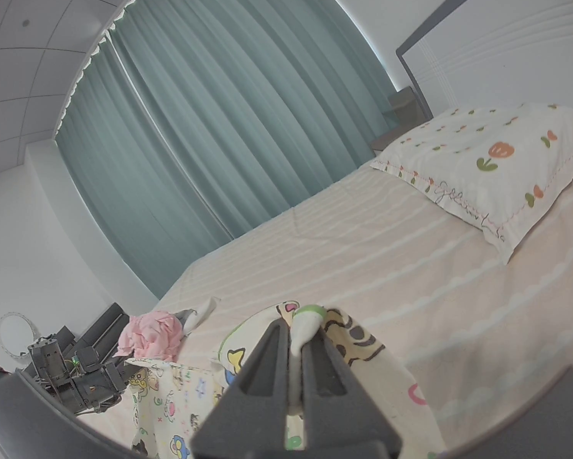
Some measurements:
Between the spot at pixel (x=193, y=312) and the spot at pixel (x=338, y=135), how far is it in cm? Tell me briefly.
Best guess: 130 centimetres.
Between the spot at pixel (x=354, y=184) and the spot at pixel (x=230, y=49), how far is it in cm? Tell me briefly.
Best guess: 127 centimetres.
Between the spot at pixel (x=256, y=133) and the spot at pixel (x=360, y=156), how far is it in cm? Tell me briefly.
Best guess: 76 centimetres.
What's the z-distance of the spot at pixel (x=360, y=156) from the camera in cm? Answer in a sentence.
It's 130 centimetres away.
